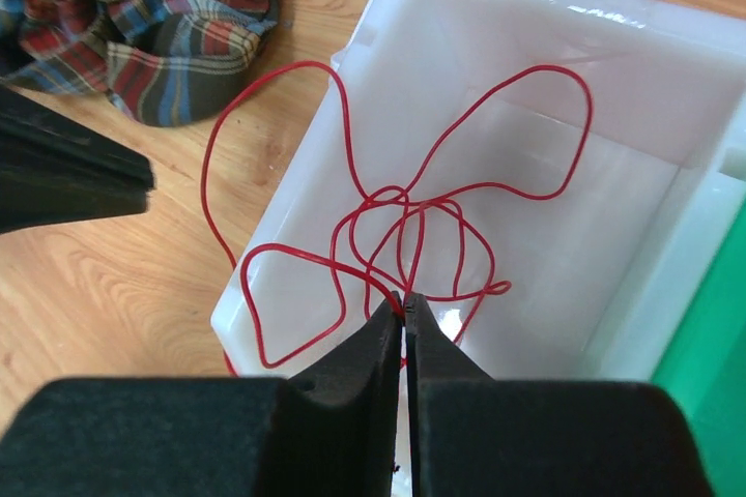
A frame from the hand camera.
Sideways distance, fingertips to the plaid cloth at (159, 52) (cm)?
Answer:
15.3 centimeters left
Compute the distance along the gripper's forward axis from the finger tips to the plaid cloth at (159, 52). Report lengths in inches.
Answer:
6.9 inches
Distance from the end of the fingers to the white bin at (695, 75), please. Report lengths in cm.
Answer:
10.9 centimeters
